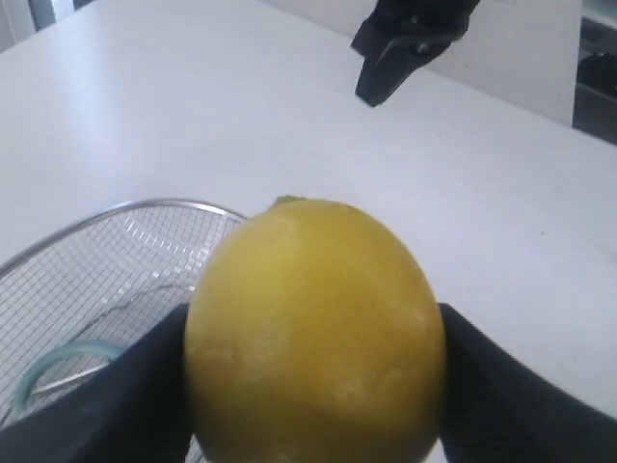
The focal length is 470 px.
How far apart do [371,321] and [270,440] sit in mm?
26

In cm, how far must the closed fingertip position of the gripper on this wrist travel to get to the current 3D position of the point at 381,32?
26.3

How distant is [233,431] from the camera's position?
0.275 ft

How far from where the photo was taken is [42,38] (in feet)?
2.071

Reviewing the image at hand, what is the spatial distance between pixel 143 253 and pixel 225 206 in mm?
94

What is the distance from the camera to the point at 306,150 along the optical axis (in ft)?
1.839

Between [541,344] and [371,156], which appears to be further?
[371,156]

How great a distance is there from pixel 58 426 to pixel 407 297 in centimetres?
6.1

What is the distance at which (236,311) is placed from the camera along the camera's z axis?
0.288ft

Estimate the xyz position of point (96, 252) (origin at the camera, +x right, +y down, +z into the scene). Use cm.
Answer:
(-18.6, 3.7, 42.3)

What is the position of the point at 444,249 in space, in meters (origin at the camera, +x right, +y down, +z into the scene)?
(0.142, 0.040, 0.490)

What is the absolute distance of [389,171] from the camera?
21.93 inches

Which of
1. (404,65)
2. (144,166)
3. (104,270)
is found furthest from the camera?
(144,166)

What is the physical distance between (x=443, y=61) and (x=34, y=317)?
2.128ft

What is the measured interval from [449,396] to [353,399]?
0.027m

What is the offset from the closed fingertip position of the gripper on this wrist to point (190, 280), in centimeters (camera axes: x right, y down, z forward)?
(-10.4, 3.0, 29.9)

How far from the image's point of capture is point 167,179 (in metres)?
0.498

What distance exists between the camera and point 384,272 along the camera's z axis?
0.092 metres

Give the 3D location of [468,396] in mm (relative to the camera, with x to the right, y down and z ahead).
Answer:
(30, 35, 89)

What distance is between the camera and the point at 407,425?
8.6cm

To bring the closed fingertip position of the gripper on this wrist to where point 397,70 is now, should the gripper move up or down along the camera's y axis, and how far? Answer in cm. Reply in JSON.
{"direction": "up", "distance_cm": 12.9}

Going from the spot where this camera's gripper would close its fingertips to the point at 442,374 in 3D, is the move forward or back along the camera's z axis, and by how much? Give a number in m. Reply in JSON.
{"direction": "back", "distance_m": 0.023}

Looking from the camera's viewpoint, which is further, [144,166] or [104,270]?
[144,166]

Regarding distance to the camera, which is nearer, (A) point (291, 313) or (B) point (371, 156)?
(A) point (291, 313)

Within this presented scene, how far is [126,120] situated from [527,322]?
473 millimetres

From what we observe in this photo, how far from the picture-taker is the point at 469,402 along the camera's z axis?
8.8 cm

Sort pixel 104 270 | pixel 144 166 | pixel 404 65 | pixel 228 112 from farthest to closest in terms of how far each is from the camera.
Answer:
pixel 228 112 > pixel 144 166 > pixel 104 270 > pixel 404 65
